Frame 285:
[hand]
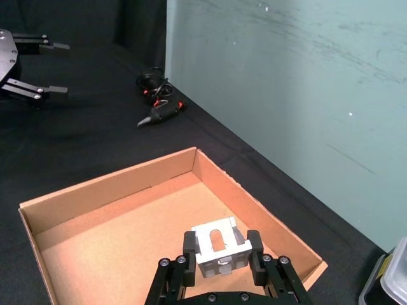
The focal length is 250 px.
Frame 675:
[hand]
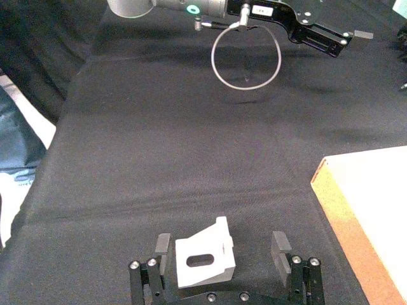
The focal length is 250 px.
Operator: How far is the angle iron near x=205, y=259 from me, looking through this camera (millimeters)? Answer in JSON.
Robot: {"value_mm": 197}
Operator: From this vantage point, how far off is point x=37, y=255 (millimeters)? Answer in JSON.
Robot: {"value_mm": 200}
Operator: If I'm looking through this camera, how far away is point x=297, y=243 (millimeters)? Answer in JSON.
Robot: {"value_mm": 207}
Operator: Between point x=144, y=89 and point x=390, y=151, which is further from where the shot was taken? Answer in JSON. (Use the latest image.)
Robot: {"value": "point x=144, y=89"}
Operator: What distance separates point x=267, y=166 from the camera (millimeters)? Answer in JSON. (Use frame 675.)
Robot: {"value_mm": 258}
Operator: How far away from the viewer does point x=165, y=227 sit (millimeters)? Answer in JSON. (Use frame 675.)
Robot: {"value_mm": 216}
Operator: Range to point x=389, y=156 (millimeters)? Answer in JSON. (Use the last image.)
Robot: {"value_mm": 219}
